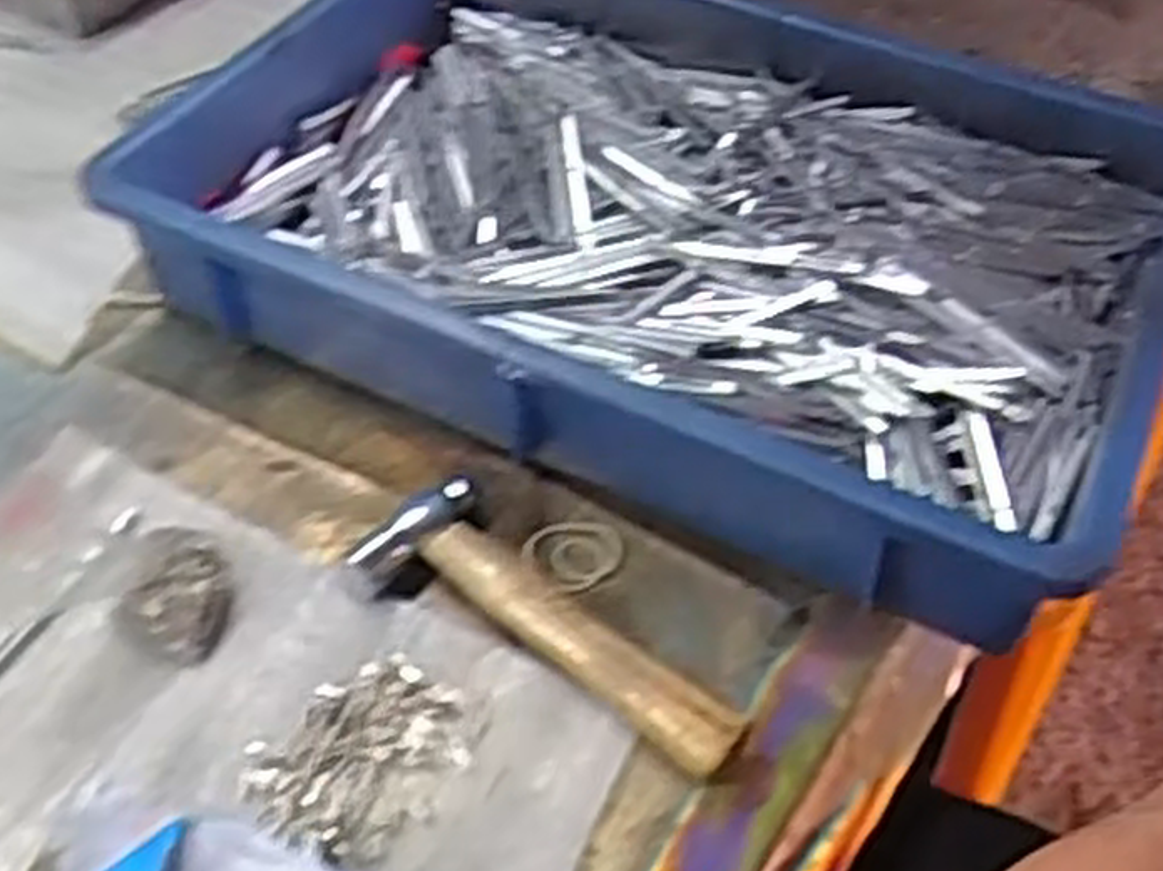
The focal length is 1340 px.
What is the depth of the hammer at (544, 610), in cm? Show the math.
Opposite edges: (394, 511), (708, 777)
Real size parallel to the image plane ≈ 15.1 cm
Apparent size = √((708 − 394)² + (777 − 511)²) = 412 px
Distance from the camera = focal length × real size / apparent size = 1340 × 15.1 / 412 = 49.1 cm
